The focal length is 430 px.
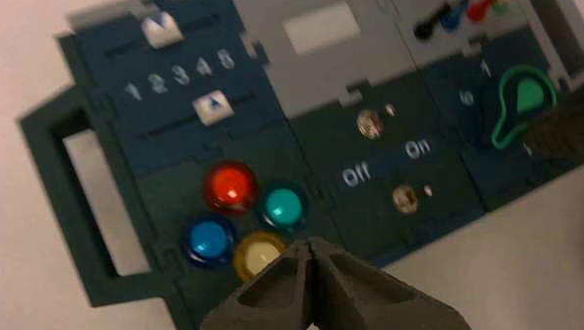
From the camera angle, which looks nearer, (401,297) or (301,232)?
(401,297)

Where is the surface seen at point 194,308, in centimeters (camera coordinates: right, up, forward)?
(-5.5, -8.2, 23.8)

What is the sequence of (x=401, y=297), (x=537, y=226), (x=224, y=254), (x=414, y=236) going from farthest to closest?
(x=537, y=226)
(x=414, y=236)
(x=224, y=254)
(x=401, y=297)

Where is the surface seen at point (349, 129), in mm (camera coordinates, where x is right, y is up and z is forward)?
(37, 23, 277)

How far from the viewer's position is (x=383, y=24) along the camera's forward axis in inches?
11.68

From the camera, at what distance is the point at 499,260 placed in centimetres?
33.8

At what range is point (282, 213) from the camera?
0.817 feet

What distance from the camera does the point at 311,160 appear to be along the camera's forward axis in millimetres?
268

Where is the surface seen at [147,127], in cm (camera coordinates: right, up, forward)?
(-8.6, 2.2, 25.3)

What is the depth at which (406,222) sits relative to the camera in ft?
0.89

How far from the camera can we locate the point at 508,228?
1.127ft

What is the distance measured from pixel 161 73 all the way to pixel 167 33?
2.4 cm

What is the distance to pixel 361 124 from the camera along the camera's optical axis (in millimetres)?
279

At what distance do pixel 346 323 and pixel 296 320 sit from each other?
0.01 metres

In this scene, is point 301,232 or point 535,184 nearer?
point 301,232

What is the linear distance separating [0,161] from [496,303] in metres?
0.39

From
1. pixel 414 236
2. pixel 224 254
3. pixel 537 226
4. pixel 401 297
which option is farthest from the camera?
pixel 537 226

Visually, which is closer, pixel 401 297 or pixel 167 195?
pixel 401 297

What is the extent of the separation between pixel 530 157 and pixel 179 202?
237 millimetres

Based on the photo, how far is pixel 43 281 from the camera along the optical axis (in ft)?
0.97

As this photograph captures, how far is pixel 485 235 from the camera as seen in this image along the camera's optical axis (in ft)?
1.11

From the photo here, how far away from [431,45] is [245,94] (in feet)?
0.44

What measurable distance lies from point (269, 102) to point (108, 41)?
0.10 metres
